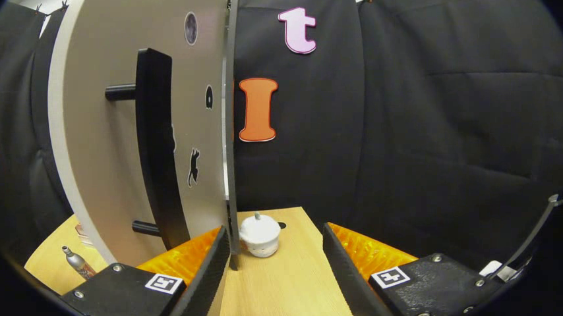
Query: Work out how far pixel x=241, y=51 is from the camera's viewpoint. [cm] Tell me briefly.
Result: I'd estimate 87.1cm.
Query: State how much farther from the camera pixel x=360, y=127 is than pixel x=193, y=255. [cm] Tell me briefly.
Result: Just about 100.7cm.
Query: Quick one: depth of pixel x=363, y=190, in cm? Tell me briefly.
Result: Roughly 115.7cm from the viewpoint.
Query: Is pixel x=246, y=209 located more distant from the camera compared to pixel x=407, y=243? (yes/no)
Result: Yes.
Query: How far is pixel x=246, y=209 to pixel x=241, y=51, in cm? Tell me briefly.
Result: I'd say 93.8cm.
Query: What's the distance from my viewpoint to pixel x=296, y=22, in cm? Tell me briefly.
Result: That's 89.1cm.
